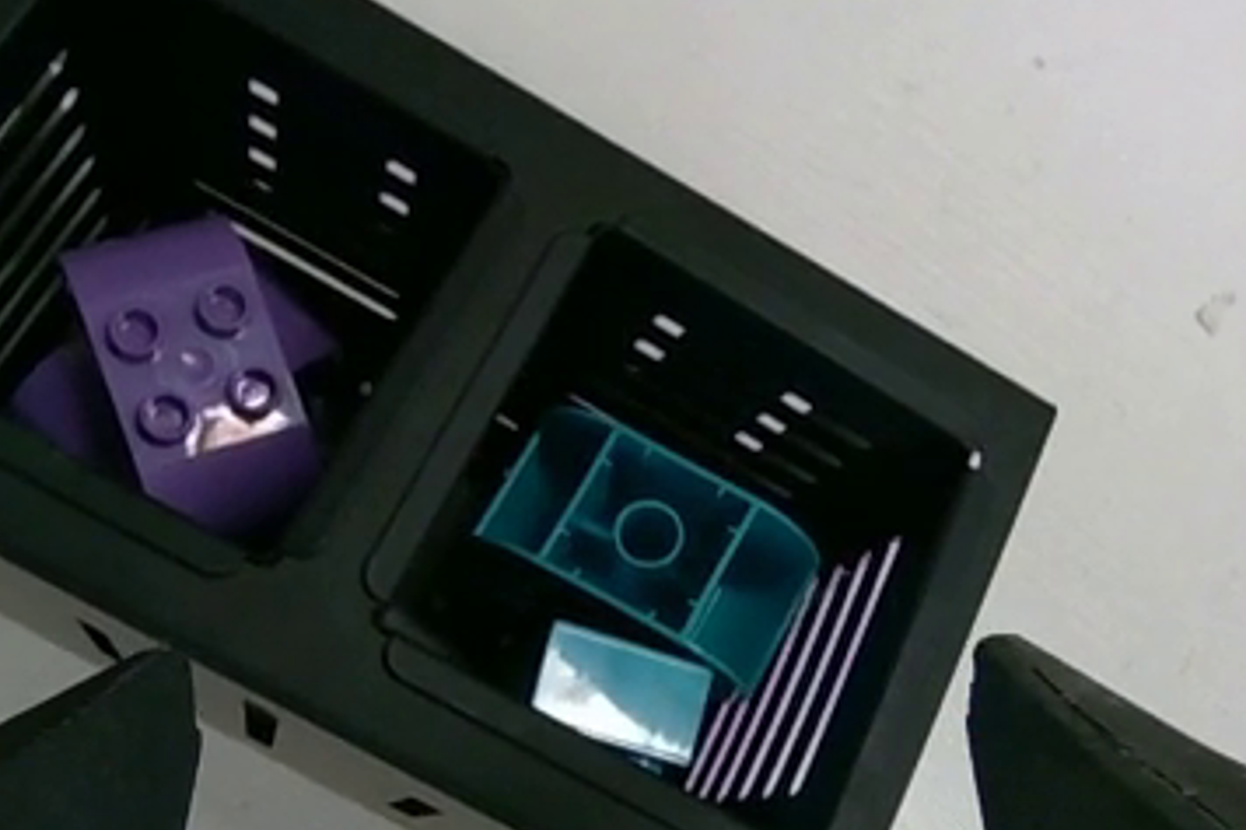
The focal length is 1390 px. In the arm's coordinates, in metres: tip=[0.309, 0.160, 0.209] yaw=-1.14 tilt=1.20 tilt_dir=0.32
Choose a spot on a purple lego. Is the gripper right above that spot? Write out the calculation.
Purple lego: at (176, 313)
Spot straight below the gripper: (493, 744)
Offset right in the picture ≈ -0.053 m
Offset up in the picture ≈ 0.081 m
Picture right, in the arm's axes = (cos(yaw), sin(yaw)) = (cos(-1.14), sin(-1.14)) = (0.418, -0.909)
Picture up, in the arm's axes = (-sin(yaw), cos(yaw)) = (0.909, 0.418)
Move = offset right × picture right + offset up × picture up = -0.053 × (0.418, -0.909) + 0.081 × (0.909, 0.418) = (0.051, 0.082) m
New position = tip + move = (0.309, 0.160) + (0.051, 0.082) = (0.360, 0.242) m
Length of the move = √(0.051² + 0.082²) = 0.097 m
Lined up (within 0.02 m)? 0.097 ≥ 0.02, so no
